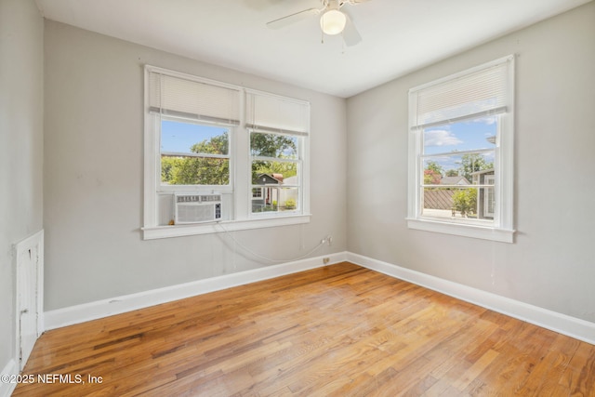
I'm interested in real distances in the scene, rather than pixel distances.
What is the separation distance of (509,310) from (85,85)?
15.2ft

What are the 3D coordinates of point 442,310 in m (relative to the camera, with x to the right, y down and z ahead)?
(1.48, 1.15, 2.63)

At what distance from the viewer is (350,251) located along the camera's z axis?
171 inches

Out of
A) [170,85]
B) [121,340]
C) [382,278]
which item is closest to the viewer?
[121,340]

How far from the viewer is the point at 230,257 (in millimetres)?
3244

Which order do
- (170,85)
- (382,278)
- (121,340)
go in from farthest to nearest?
1. (382,278)
2. (170,85)
3. (121,340)

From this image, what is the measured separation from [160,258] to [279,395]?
1.95 meters

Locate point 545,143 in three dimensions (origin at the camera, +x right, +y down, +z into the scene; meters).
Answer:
(2.24, -0.50, 2.33)

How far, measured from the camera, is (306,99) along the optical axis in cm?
387

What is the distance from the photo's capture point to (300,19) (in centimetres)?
196

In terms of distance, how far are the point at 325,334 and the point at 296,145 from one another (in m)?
2.58

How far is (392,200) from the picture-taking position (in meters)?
3.64

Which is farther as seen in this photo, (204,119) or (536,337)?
(204,119)

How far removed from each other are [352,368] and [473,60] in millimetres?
3223

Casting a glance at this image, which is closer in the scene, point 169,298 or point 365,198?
point 169,298

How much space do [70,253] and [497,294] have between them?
4183 mm

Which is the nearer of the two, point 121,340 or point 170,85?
point 121,340

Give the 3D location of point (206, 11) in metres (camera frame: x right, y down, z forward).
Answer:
(-0.77, -1.59, 2.19)

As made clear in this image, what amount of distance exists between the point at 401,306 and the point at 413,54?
2.77 meters

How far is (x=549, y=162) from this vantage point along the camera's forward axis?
230 centimetres

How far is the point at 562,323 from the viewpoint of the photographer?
2225 millimetres

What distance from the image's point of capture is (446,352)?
6.47 ft

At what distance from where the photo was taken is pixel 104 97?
2.52m
